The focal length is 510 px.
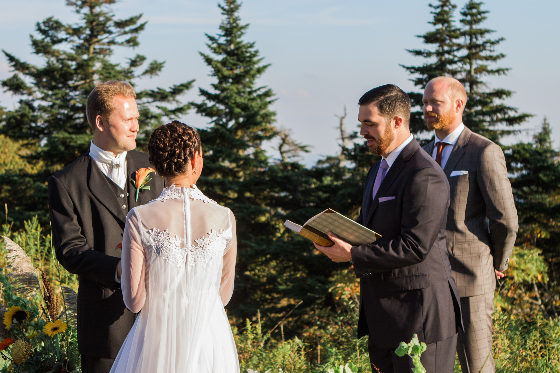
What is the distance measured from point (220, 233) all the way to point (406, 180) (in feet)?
3.17

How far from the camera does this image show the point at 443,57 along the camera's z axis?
16288mm

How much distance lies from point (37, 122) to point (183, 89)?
5.79 meters

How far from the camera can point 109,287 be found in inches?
96.4

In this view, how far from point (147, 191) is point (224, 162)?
17082mm

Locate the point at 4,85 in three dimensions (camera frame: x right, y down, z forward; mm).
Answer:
(-10446, -3834, 19360)

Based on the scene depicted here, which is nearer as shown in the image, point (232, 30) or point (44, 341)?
point (44, 341)

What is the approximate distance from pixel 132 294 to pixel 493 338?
12.1 feet

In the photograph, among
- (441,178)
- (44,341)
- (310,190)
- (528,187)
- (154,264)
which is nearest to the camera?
(154,264)

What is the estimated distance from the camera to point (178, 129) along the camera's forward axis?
227cm

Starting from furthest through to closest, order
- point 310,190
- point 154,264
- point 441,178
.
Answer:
point 310,190 → point 441,178 → point 154,264

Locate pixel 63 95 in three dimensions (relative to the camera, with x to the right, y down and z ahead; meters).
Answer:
(-8.18, -3.42, 19.28)

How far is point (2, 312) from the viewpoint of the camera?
3.29 metres

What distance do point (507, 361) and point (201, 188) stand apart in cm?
1551

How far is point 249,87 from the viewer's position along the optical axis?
20546 mm

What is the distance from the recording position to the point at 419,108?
15970 mm

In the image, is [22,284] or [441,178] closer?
[441,178]

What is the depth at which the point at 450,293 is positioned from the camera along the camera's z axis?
2669 millimetres

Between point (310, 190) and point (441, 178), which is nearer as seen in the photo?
point (441, 178)

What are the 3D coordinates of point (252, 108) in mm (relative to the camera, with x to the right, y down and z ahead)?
(-1060, -3022, 19676)

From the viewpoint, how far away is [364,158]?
1628 cm

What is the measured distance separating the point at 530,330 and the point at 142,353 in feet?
16.4

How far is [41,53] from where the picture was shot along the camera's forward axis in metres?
19.4
